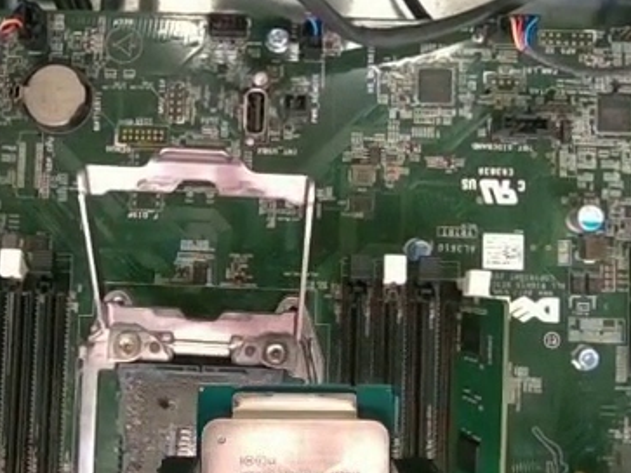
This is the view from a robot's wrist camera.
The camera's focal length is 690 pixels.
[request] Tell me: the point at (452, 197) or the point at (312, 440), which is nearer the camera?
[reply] Of the point at (312, 440) and the point at (452, 197), the one nearer the lens is the point at (312, 440).
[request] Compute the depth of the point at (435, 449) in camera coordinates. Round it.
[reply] From the viewpoint of this photo, the point at (435, 449) is 0.22 m away.
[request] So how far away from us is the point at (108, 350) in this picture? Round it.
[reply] The point at (108, 350) sits 0.21 m from the camera.
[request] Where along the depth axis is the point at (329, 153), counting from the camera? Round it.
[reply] The picture puts the point at (329, 153) at a depth of 0.22 m.
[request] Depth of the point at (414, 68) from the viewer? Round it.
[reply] The picture puts the point at (414, 68) at a depth of 0.23 m.
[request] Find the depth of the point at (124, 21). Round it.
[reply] Measured from the camera, the point at (124, 21) is 0.22 m away.
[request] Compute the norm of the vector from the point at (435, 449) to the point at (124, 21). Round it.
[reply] Measured point to point, the point at (435, 449) and the point at (124, 21) are 0.17 m apart.
